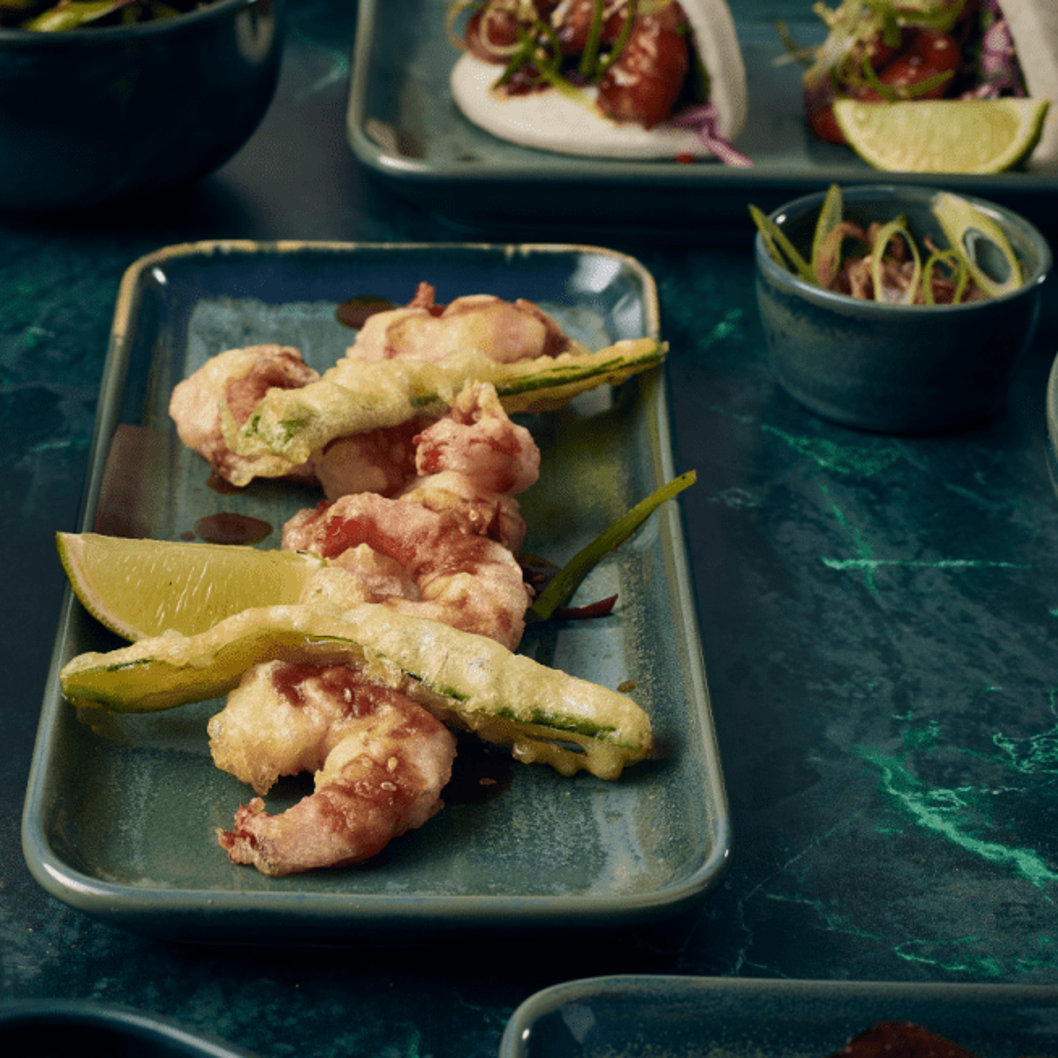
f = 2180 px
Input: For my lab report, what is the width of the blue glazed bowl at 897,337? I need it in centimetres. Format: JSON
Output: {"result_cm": 7.4}
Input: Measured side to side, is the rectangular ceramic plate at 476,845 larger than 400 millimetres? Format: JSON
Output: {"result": false}
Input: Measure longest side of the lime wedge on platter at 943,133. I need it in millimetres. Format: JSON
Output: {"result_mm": 62}
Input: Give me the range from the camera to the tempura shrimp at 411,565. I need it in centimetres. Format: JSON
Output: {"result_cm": 51.7}
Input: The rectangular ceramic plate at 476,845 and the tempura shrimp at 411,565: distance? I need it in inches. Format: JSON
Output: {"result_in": 3.1}
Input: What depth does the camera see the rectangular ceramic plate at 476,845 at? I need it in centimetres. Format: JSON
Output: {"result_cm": 46.6}
